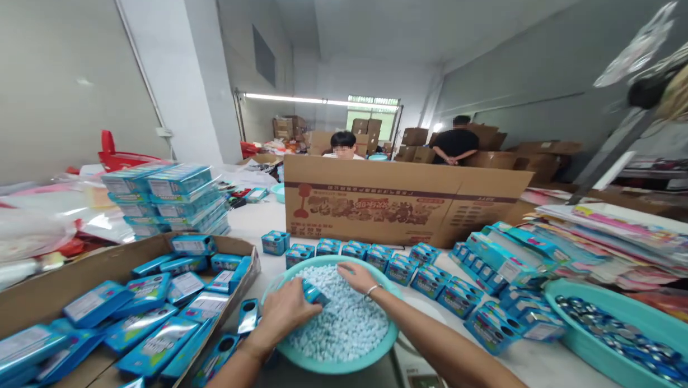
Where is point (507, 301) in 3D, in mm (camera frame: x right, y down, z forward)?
(515, 450, 553)

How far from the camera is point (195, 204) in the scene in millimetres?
601

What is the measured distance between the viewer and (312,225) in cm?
79.2

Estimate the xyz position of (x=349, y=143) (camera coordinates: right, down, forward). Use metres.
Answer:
(0.038, -0.469, 1.232)

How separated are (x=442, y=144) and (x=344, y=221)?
2920 millimetres

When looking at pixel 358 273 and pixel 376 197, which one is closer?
pixel 358 273

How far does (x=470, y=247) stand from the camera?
70.3 cm

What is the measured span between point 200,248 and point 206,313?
0.228 meters

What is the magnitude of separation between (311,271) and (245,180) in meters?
1.301

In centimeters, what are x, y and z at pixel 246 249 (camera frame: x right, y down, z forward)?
(-32.6, 24.5, 58.2)

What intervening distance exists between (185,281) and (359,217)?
626 millimetres

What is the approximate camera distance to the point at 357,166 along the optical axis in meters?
0.650

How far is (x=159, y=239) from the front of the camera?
570mm

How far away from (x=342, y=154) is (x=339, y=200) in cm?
67.9

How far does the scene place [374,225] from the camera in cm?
77.8

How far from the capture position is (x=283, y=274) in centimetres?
48.9

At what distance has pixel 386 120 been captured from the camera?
754.9 cm

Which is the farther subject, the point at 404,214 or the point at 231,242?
the point at 404,214

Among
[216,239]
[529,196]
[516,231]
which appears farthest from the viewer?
[529,196]

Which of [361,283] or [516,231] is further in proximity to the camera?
[516,231]

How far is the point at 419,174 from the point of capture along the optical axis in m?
0.665

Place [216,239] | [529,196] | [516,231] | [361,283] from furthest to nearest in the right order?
1. [529,196]
2. [516,231]
3. [216,239]
4. [361,283]

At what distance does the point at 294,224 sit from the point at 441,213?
25.55 inches
